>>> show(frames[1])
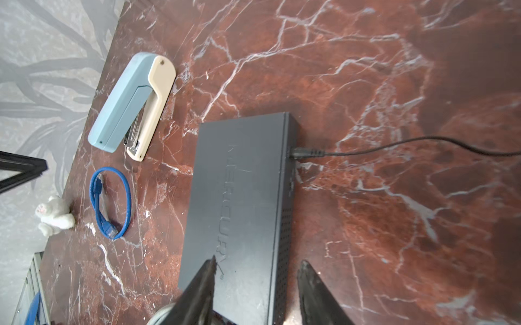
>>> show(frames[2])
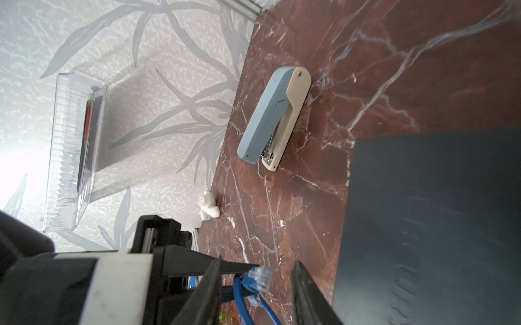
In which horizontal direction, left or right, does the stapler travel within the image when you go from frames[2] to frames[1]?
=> left
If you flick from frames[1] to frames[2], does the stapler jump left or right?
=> right
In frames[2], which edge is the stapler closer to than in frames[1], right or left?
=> right
